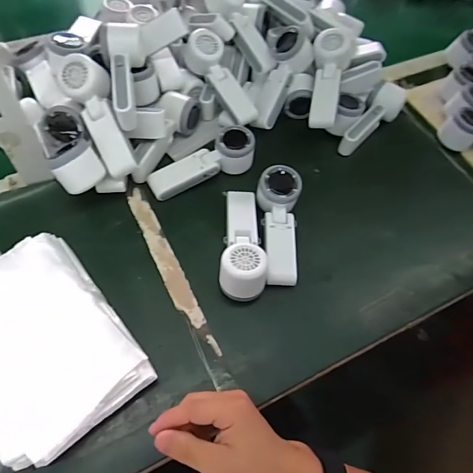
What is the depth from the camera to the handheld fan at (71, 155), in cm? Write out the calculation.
Opposite edges: (50, 108), (87, 191)
Real size parallel to the image plane: about 12.2 cm
Size in the image = sqrt((87 - 50)^2 + (191 - 108)^2) = 91 px
Focal length: about 390 px
Distance from the camera = focal length * real size / size in the image = 390 * 12.2 / 91 = 52.3 cm
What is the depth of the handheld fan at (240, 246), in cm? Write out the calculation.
Opposite edges: (249, 192), (240, 301)
Real size parallel to the image plane: about 14.7 cm
Size in the image = sqrt((249 - 240)^2 + (301 - 192)^2) = 109 px
Distance from the camera = focal length * real size / size in the image = 390 * 14.7 / 109 = 52.6 cm
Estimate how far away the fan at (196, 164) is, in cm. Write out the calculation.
Opposite edges: (155, 198), (255, 137)
Real size parallel to the image plane: about 17.5 cm
Size in the image = sqrt((255 - 155)^2 + (198 - 137)^2) = 117 px
Distance from the camera = focal length * real size / size in the image = 390 * 17.5 / 117 = 58.3 cm
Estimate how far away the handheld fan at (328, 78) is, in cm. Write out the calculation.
Opposite edges: (335, 27), (328, 128)
Real size parallel to the image plane: about 16.3 cm
Size in the image = sqrt((335 - 328)^2 + (128 - 27)^2) = 101 px
Distance from the camera = focal length * real size / size in the image = 390 * 16.3 / 101 = 62.9 cm
